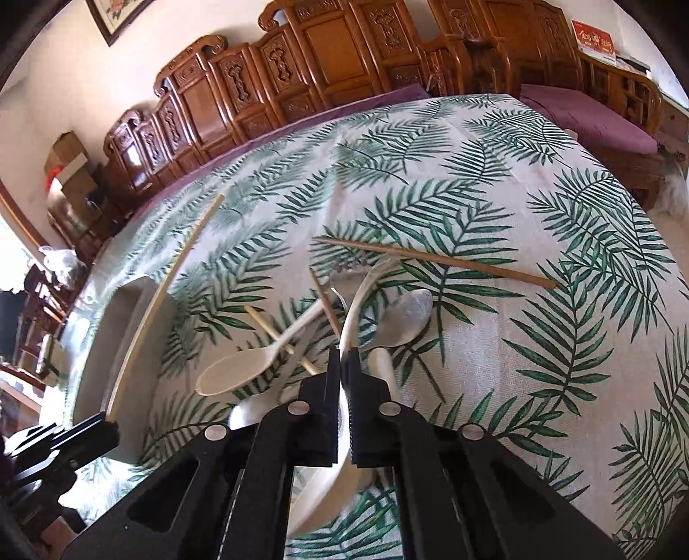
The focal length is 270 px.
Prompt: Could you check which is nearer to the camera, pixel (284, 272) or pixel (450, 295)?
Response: pixel (450, 295)

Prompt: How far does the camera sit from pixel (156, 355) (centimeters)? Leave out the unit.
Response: 22.2

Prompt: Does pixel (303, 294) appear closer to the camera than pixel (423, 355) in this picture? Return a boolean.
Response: False

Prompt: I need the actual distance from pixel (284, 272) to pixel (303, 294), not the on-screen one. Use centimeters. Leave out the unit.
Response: 3.7

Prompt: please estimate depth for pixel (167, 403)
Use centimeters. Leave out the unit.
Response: 19.5

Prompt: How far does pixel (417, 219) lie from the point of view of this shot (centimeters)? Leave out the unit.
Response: 22.1

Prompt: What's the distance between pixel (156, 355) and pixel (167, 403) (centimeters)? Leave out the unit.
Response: 5.6

